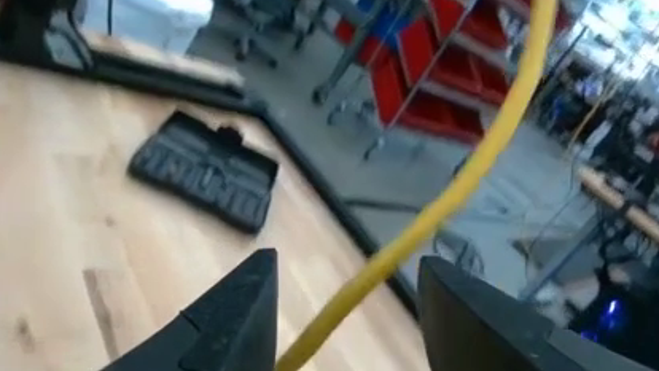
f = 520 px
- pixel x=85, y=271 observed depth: 0.4 m
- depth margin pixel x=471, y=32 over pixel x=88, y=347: 2.7 m
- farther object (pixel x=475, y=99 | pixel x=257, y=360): pixel x=475, y=99
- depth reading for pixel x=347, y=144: 3.3 m
